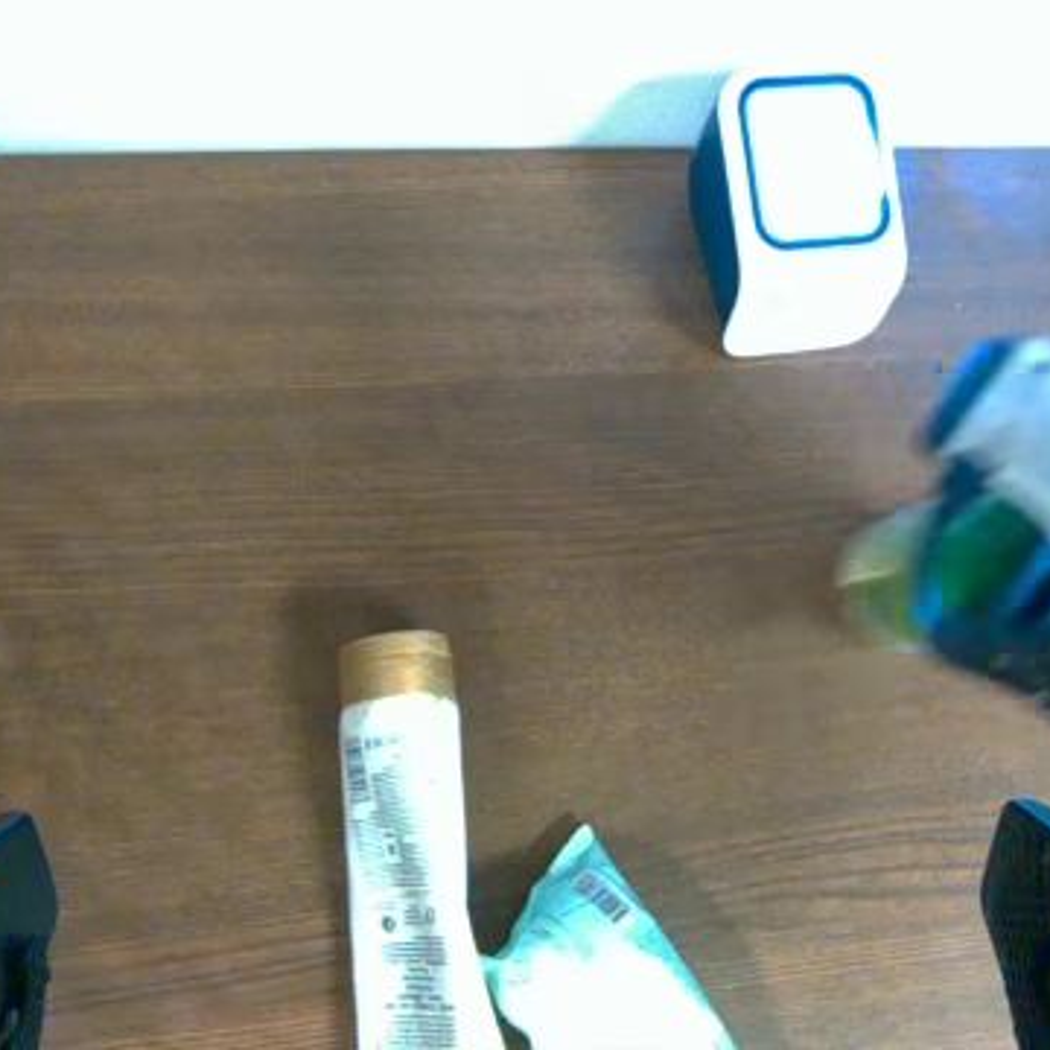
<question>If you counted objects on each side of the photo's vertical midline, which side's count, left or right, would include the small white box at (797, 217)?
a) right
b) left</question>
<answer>a</answer>
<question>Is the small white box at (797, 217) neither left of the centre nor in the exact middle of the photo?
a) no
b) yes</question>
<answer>b</answer>
